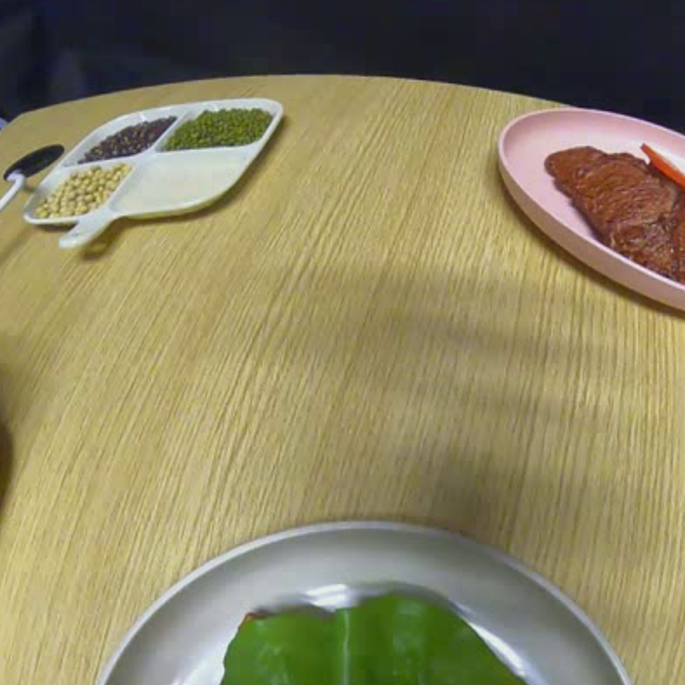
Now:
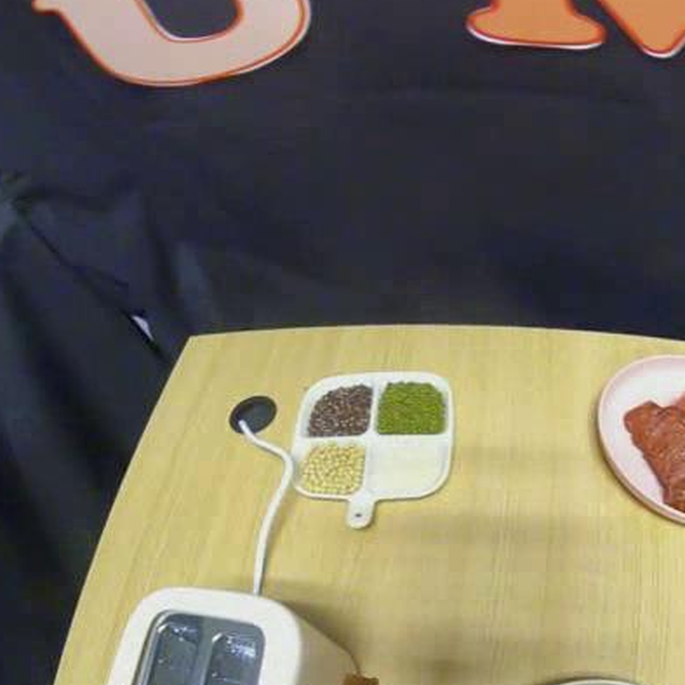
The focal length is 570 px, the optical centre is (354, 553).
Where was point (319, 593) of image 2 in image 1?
[0, 348]
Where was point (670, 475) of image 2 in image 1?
[613, 221]
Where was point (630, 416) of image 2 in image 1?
[554, 157]
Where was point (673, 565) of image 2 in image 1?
[609, 356]
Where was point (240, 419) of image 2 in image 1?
[17, 170]
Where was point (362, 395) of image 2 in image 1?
[163, 124]
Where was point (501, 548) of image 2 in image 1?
[290, 290]
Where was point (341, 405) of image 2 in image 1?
[132, 136]
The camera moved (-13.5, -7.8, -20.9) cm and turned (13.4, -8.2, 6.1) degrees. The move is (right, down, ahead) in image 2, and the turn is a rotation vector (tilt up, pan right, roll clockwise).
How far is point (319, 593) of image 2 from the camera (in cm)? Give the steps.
In image 1: (0, 348)
Lens distortion: too large to triangulate
Depth by eye: about 50.9 cm
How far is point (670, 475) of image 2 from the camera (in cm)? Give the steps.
In image 1: (613, 221)
Lens distortion: too large to triangulate
Depth by eye: about 45.6 cm
